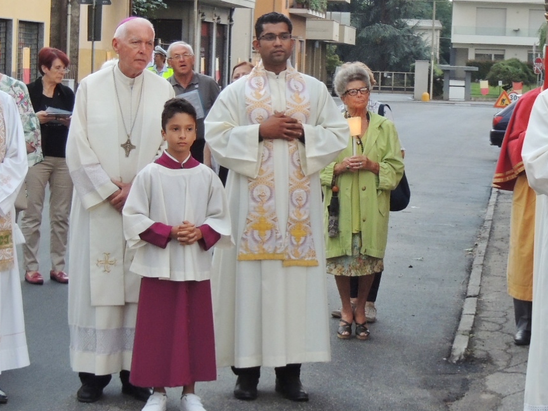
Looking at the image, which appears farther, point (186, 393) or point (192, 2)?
point (192, 2)

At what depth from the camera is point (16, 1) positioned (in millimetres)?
26442

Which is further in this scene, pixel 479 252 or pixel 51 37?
pixel 51 37

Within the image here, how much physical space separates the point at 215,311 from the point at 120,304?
1.78ft

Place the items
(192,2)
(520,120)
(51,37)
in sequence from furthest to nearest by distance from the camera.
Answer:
1. (192,2)
2. (51,37)
3. (520,120)

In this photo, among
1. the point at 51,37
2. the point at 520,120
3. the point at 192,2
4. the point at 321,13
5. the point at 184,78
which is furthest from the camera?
the point at 321,13

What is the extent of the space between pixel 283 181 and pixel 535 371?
7.17 feet

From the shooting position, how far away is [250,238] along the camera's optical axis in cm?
659

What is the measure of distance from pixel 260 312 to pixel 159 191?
95cm

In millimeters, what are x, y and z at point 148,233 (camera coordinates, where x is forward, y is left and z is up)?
(6082, 650, -144)

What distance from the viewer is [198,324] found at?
20.4 ft

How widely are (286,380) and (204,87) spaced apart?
457 centimetres

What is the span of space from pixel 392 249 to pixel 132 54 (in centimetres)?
662

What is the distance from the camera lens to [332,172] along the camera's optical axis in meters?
8.43

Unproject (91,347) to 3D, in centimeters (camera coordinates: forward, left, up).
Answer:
(647, 100, -78)

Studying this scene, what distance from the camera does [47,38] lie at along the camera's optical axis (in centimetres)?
2908

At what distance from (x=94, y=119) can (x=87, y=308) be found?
106 cm

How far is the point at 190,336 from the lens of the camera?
620 cm

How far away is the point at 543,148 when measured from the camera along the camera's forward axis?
4.84m

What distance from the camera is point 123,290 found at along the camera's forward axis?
6472 mm

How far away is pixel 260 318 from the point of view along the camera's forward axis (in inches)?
259

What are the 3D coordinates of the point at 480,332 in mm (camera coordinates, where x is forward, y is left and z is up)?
(8712, -1569, -968)

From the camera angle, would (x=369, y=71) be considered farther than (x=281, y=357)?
Yes
